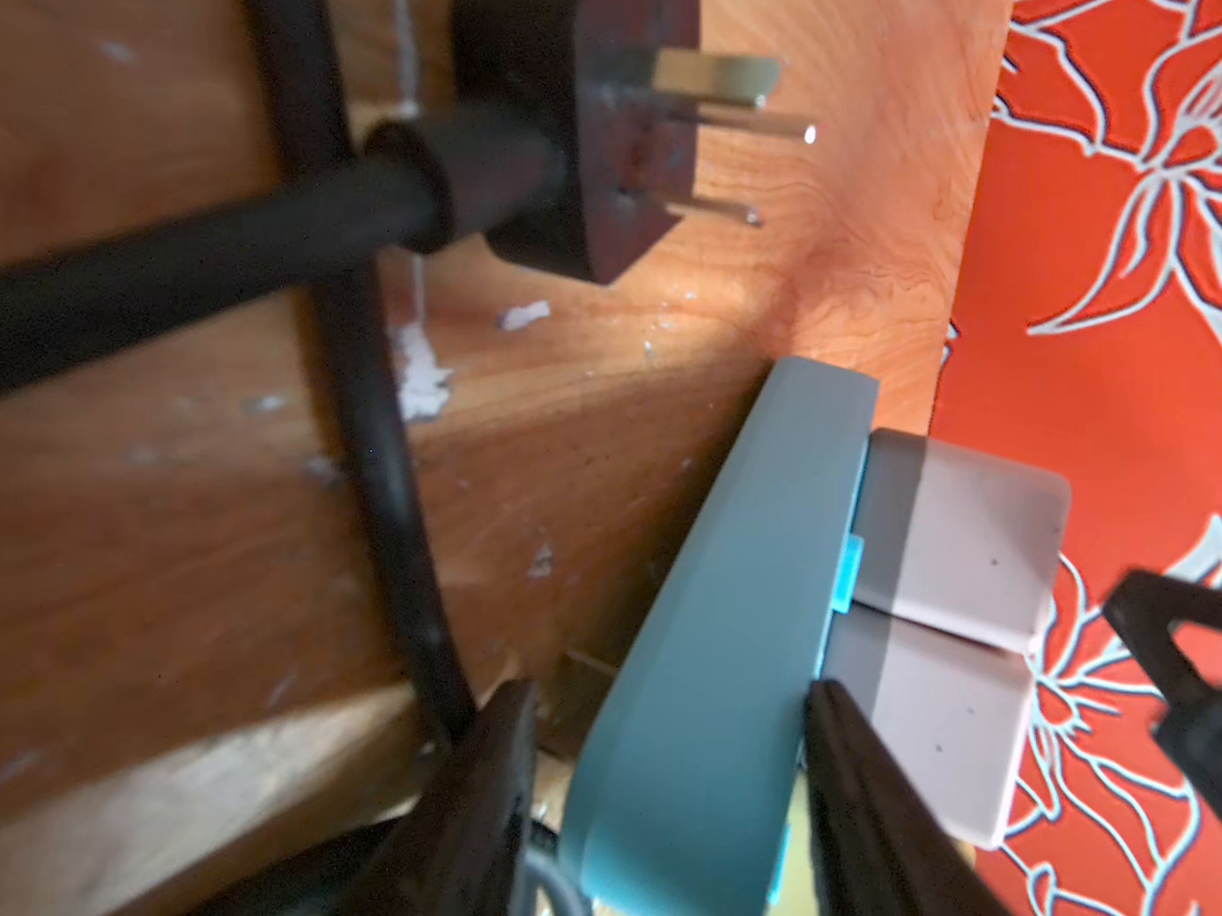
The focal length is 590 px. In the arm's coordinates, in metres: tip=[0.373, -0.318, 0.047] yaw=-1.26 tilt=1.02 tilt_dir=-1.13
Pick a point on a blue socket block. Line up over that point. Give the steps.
Blue socket block: pixel (702, 683)
Spot straight below the gripper: (659, 708)
Error right in the picture ~ 0.004 m
Error up in the picture ~ 0.005 m
Picture right, in the arm's axes = (cos(yaw), sin(yaw)) = (cos(-1.26), sin(-1.26)) = (0.306, -0.952)
Picture up, in the arm's axes = (-sin(yaw), cos(yaw)) = (0.952, 0.306)
Move = error right * picture right + error up * picture up = 0.004 * (0.306, -0.952) + 0.005 * (0.952, 0.306) = (0.006, -0.002) m
New position = tip + move = (0.373, -0.318) + (0.006, -0.002) = (0.379, -0.320) m
Length of the move = sqrt(0.006**2 + (-0.002)**2) = 0.006 m
Lined up before the move (within 0.02 m)? 0.006 < 0.02, so yes
